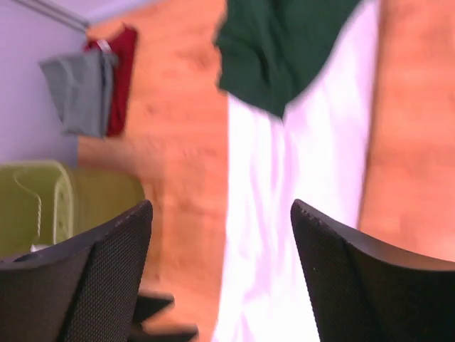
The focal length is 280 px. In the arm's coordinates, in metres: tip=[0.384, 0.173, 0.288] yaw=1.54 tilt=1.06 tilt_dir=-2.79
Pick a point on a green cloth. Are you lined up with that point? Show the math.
Green cloth: pixel (275, 43)
Going straight down, the gripper lands at: (333, 198)
Error right in the picture ~ -0.068 m
Error up in the picture ~ 0.225 m
Picture right, in the arm's axes = (cos(yaw), sin(yaw)) = (cos(1.54), sin(1.54)) = (0.031, 1.000)
Picture up, in the arm's axes = (-sin(yaw), cos(yaw)) = (-1.000, 0.031)
Move = error right * picture right + error up * picture up = -0.068 * (0.031, 1.000) + 0.225 * (-1.000, 0.031) = (-0.227, -0.061) m
Goal = tip + move = (0.384, 0.173) + (-0.227, -0.061) = (0.157, 0.112) m
Distance to move = sqrt((-0.227)**2 + (-0.061)**2) = 0.235 m
Lined up (within 0.02 m)? 0.235 >= 0.02, so no
